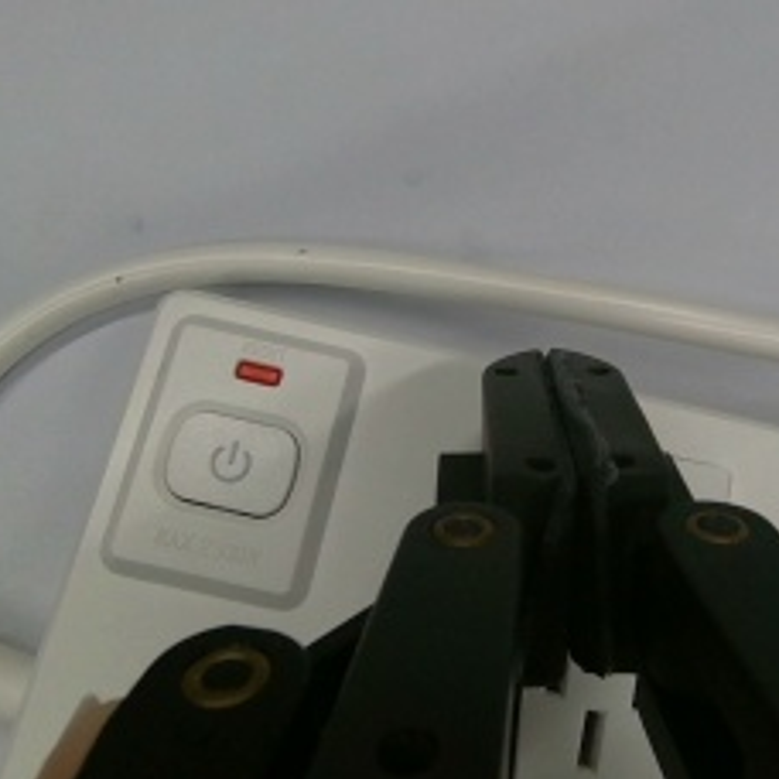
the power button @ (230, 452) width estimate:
2 cm
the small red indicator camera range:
11 cm
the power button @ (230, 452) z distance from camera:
11 cm
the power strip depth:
10 cm
